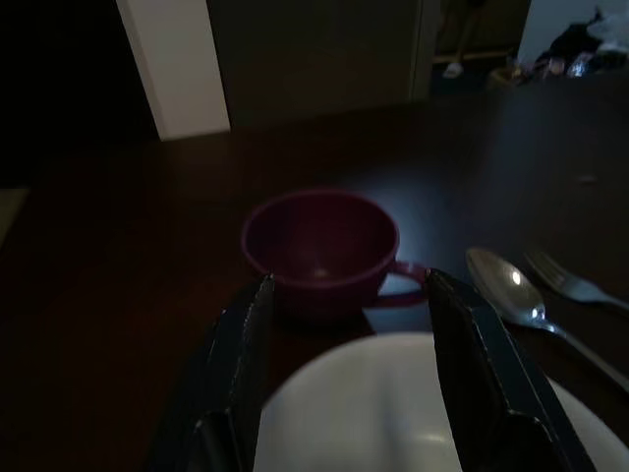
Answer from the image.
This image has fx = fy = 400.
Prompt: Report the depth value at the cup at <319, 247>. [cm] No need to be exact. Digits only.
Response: 29

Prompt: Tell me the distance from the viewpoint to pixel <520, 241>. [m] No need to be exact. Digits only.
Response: 0.33

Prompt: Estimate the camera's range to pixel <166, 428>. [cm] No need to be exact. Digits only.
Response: 6

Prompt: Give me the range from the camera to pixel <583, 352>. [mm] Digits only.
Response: 231

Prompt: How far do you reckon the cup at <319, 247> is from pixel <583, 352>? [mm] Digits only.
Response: 173

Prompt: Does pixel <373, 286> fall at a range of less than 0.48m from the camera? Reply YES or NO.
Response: YES

